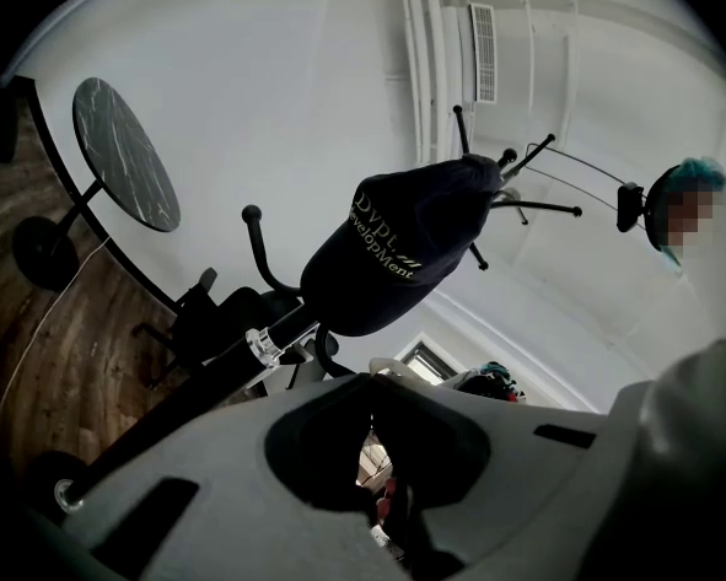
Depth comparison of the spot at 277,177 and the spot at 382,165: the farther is the spot at 382,165.
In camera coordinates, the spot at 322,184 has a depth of 1.47 meters.
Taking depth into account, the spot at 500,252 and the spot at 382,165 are 1.86 meters apart.
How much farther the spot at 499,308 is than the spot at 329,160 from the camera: 0.44 meters.
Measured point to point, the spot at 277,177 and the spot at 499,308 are 2.52 meters apart.
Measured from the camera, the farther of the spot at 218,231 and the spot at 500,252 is the spot at 500,252.
